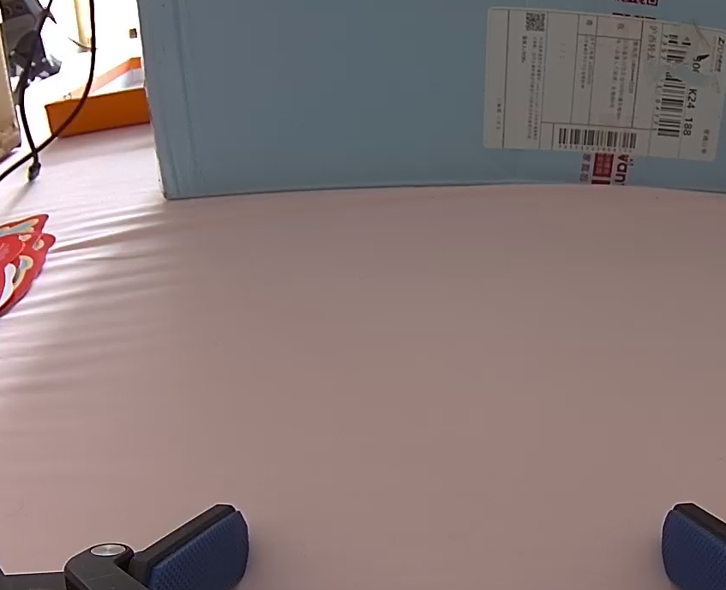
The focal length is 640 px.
Looking at this photo, what's the depth of the spot at pixel (x=18, y=255)?
Options: 0.312 meters | 0.201 meters
0.312 meters
camera to the spot at pixel (x=34, y=229) distance pls
Options: 0.347 meters | 1.663 meters | 0.760 meters
0.347 meters
The spot at pixel (x=294, y=454) or the spot at pixel (x=694, y=223), farther from camera?
Options: the spot at pixel (x=694, y=223) | the spot at pixel (x=294, y=454)
the spot at pixel (x=694, y=223)
Next: the spot at pixel (x=252, y=323) or the spot at pixel (x=453, y=371), which is closer to the camera?
Options: the spot at pixel (x=252, y=323) | the spot at pixel (x=453, y=371)
the spot at pixel (x=453, y=371)
Say the depth of the spot at pixel (x=354, y=62).
Options: 0.307 meters | 0.178 meters
0.307 meters
So how far is the spot at pixel (x=18, y=255) from the spot at pixel (x=354, y=62)?
Options: 0.037 meters | 0.065 meters | 0.115 meters | 0.203 meters
0.203 meters
need distance the spot at pixel (x=252, y=323) to the spot at pixel (x=34, y=229)
Options: 0.197 meters | 0.140 meters
0.197 meters
Distance of the spot at pixel (x=694, y=223) relative to the spot at pixel (x=294, y=454)?
Options: 0.113 meters | 0.057 meters | 0.453 meters | 0.227 meters
0.227 meters
